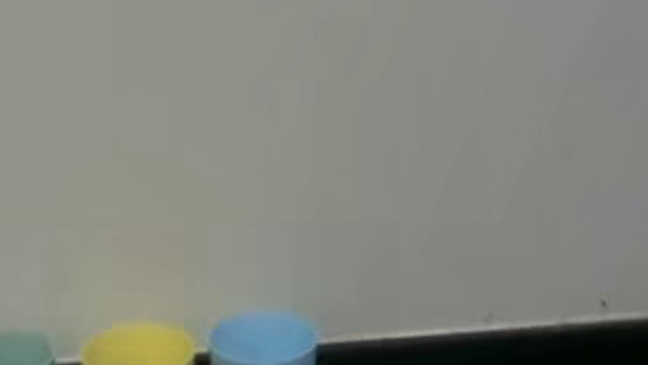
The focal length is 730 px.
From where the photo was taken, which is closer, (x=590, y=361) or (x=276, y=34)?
(x=276, y=34)

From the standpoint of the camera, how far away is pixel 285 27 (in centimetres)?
52.3

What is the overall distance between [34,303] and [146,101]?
172mm

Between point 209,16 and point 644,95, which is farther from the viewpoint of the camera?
point 644,95

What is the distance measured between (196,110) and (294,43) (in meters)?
0.086

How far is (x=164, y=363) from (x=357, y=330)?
0.159 m

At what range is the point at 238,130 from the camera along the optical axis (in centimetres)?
52.8

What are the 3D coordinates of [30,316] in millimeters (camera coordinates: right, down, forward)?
(-219, 100, 518)

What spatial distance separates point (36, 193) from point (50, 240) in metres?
0.036

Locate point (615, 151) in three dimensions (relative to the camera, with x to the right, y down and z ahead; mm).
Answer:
(232, -25, 616)

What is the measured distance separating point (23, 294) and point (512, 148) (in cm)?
39.1

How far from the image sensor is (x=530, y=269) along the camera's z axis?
0.614 metres

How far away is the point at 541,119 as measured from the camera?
0.592 metres

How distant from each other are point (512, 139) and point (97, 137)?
0.318m

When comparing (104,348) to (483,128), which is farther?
(483,128)

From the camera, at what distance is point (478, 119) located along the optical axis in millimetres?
577

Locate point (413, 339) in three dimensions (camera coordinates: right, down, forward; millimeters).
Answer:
(70, 127, 595)

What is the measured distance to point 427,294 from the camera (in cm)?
59.3

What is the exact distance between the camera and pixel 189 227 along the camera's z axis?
53.1cm

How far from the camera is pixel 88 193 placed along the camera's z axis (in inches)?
20.04

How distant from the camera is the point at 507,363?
0.621 meters
